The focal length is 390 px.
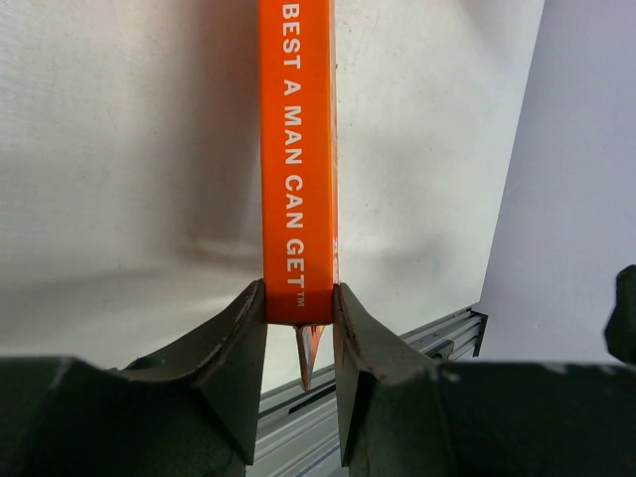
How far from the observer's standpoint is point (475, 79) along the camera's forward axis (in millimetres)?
507

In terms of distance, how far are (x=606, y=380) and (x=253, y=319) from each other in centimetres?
8.6

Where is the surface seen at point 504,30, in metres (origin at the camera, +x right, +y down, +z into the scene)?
(0.274, -0.309, 0.562)

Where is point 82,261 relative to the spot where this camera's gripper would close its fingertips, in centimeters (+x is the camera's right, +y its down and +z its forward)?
(-9.5, -0.9, 1.8)

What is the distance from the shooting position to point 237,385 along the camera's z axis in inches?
3.28

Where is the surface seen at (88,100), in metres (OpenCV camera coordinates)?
(-0.092, -0.057, 0.156)

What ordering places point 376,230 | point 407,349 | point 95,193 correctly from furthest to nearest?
point 376,230 > point 95,193 > point 407,349

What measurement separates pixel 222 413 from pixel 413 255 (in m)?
0.412

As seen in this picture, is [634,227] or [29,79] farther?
[634,227]

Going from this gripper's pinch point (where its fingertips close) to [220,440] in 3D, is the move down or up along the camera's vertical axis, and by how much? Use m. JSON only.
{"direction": "down", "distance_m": 0.019}

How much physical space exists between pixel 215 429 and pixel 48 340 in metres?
0.135

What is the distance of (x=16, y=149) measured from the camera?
0.141 m

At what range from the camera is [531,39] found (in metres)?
0.692

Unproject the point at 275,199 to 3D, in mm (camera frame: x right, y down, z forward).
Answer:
(-14, -15, 133)

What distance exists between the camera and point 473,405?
3.1cm

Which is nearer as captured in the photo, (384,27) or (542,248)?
(384,27)

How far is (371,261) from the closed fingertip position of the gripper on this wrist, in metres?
0.236

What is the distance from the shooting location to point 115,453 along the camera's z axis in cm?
4.1

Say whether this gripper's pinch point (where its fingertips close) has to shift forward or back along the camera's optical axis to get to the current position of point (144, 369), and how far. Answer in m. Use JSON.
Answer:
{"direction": "back", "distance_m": 0.082}

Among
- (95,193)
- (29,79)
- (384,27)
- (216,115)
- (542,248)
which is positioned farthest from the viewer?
(542,248)

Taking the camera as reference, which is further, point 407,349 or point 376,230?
point 376,230

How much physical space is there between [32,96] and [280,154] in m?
0.095

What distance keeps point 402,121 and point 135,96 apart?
263 millimetres

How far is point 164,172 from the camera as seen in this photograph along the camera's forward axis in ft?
0.619

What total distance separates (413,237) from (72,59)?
14.54 inches

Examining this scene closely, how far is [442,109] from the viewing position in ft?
1.449

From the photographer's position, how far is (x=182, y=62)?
18.4cm
